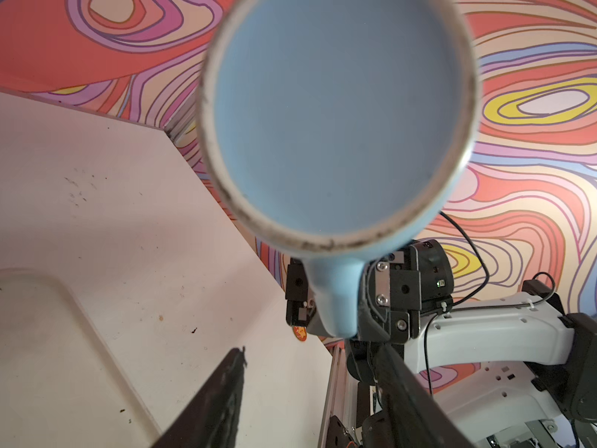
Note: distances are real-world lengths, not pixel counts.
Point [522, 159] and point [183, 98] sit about 32.5 inches from each other.
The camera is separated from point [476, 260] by 22.9 inches.
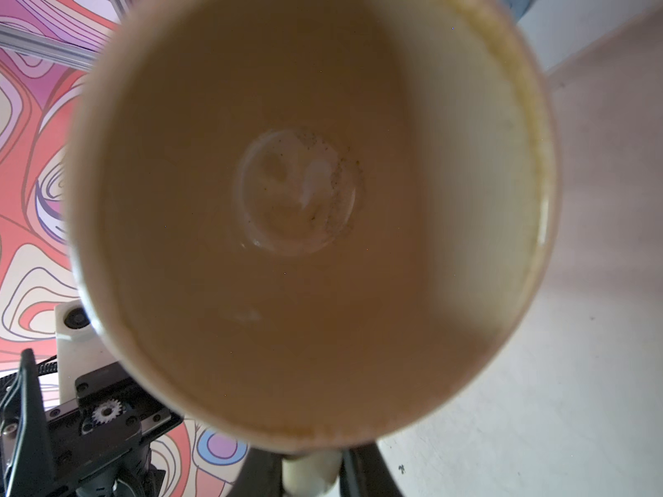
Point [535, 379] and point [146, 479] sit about 13.0 inches from each other.
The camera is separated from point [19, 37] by 23.6 inches.
